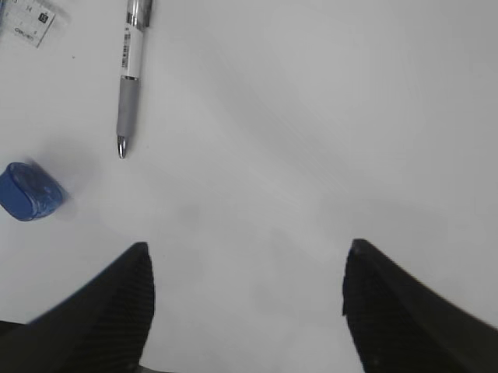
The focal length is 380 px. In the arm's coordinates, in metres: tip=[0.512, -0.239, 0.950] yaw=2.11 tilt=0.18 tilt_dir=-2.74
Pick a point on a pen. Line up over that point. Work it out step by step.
Pen: pixel (130, 87)
Where the gripper would land: (237, 151)
Gap right in the image: about -0.072 m
Gap up in the image: about 0.045 m
Image right, in the arm's axes = (cos(yaw), sin(yaw)) = (cos(2.11), sin(2.11)) = (-0.513, 0.858)
Image up, in the arm's axes = (-sin(yaw), cos(yaw)) = (-0.858, -0.513)
Move = gap right * image right + gap up * image up = -0.072 * (-0.513, 0.858) + 0.045 * (-0.858, -0.513) = (-0.002, -0.085) m
Goal = tip + move = (0.512, -0.239) + (-0.002, -0.085) = (0.510, -0.324) m
Distance to move = sqrt((-0.002)^2 + (-0.085)^2) = 0.085 m
Already lined up (within 0.02 m)? 0.085 >= 0.02, so no
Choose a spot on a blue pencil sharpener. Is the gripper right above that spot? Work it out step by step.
Blue pencil sharpener: pixel (32, 194)
Where the gripper would land: (237, 151)
Gap right in the image: about -0.130 m
Gap up in the image: about -0.021 m
Image right, in the arm's axes = (cos(yaw), sin(yaw)) = (cos(2.11), sin(2.11)) = (-0.513, 0.858)
Image up, in the arm's axes = (-sin(yaw), cos(yaw)) = (-0.858, -0.513)
Move = gap right * image right + gap up * image up = -0.130 * (-0.513, 0.858) + (-0.021) * (-0.858, -0.513) = (0.085, -0.101) m
Goal = tip + move = (0.512, -0.239) + (0.085, -0.101) = (0.597, -0.340) m
Distance to move = sqrt(0.085^2 + (-0.101)^2) = 0.132 m
Lined up (within 0.02 m)? 0.132 >= 0.02, so no
